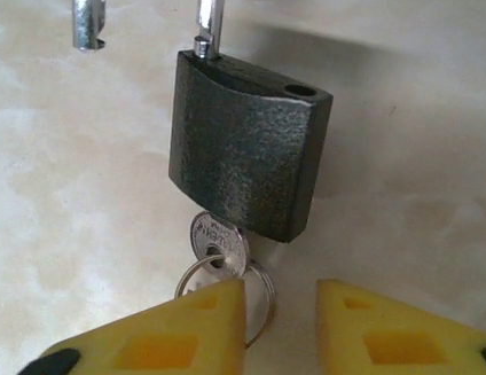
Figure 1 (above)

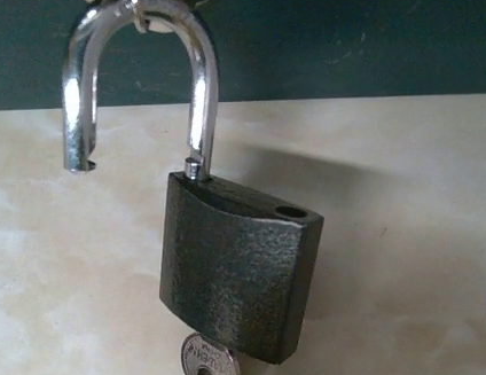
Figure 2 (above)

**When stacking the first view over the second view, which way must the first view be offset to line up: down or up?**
Down.

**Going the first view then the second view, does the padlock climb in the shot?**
No.

